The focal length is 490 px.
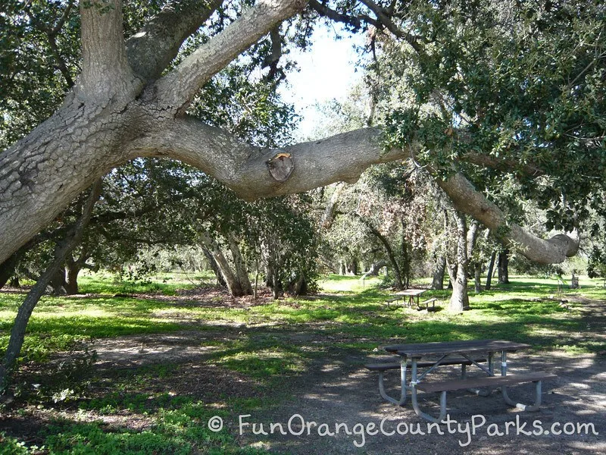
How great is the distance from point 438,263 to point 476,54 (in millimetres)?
16937

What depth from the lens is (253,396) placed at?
6020mm

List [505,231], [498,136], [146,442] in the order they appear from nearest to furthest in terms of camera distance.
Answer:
[146,442] < [498,136] < [505,231]

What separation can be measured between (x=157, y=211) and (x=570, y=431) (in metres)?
7.42

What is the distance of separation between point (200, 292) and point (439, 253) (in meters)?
12.5

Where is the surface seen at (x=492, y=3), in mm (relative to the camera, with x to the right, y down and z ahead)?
(3710, -4377, 9625)

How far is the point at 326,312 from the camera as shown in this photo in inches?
610

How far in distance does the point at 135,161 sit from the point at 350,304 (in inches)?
440

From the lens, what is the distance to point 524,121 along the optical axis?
571 cm

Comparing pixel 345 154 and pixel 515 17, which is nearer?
pixel 345 154

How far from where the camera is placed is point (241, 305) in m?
18.1

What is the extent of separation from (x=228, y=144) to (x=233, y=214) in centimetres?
357

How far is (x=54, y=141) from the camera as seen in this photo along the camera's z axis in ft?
15.2

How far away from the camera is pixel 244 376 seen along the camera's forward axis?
7.09 m

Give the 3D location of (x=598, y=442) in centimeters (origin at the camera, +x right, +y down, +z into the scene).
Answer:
(275, 200, 459)

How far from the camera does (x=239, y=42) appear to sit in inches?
211

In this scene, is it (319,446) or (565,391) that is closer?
(319,446)

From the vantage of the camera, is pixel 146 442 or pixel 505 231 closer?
pixel 146 442

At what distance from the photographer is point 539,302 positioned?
64.1ft

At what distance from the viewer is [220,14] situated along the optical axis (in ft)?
31.0

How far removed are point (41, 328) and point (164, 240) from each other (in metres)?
3.73

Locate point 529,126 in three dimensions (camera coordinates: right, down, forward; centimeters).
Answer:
(255, -114, 554)

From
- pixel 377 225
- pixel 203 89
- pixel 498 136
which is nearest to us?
pixel 498 136
